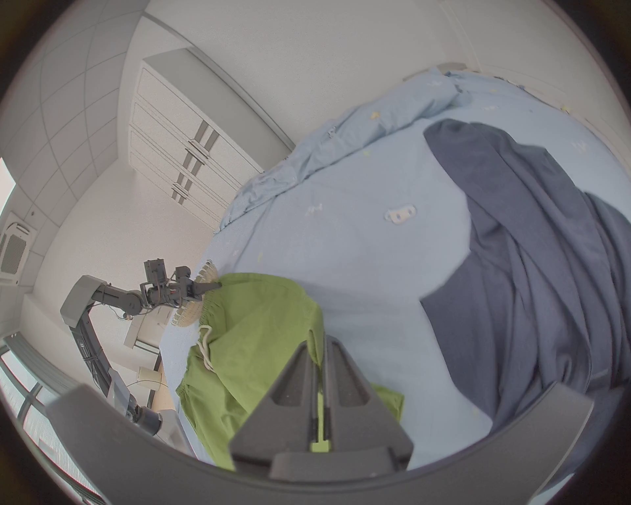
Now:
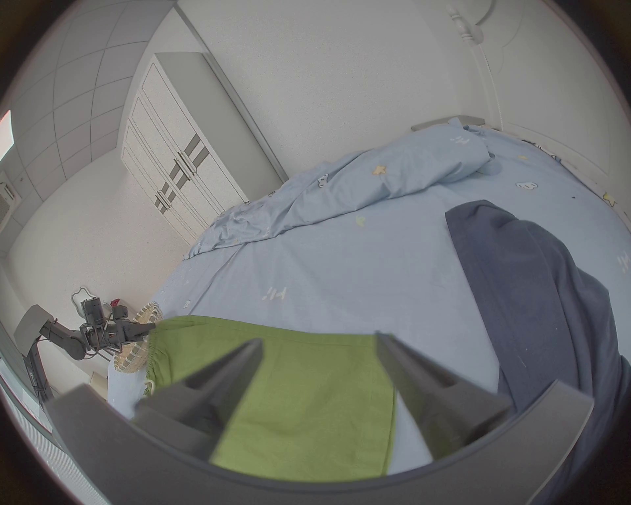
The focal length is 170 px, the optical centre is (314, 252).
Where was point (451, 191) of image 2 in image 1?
[430, 120]
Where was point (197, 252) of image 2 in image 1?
[228, 221]
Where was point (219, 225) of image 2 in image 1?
[245, 191]
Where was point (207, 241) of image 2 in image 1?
[237, 208]
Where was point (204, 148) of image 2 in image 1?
[213, 131]
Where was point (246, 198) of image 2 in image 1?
[262, 169]
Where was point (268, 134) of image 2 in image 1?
[269, 108]
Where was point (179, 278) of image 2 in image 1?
[217, 246]
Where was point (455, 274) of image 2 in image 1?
[431, 162]
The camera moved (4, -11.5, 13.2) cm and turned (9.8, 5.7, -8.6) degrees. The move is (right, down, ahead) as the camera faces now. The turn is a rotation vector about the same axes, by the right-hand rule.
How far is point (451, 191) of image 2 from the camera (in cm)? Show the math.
Match in image 1: (430, 120)
Lens distortion: too large to triangulate
Depth ≈ 27.3 cm
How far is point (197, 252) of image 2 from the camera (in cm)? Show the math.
Match in image 1: (228, 221)
Lens distortion: too large to triangulate
Depth ≈ 89.7 cm
